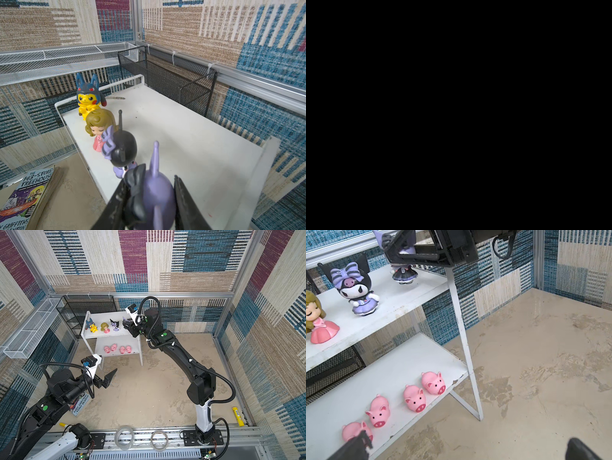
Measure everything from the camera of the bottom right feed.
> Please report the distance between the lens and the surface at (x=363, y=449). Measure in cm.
10 centimeters.
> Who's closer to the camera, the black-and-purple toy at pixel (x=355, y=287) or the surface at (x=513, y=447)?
The black-and-purple toy at pixel (x=355, y=287).
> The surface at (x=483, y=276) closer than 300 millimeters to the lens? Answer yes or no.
No.
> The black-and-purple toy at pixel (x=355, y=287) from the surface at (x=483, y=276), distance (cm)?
60 centimeters.
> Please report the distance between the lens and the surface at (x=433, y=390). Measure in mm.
355 millimeters.
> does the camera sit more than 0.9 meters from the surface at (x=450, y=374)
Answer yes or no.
No.
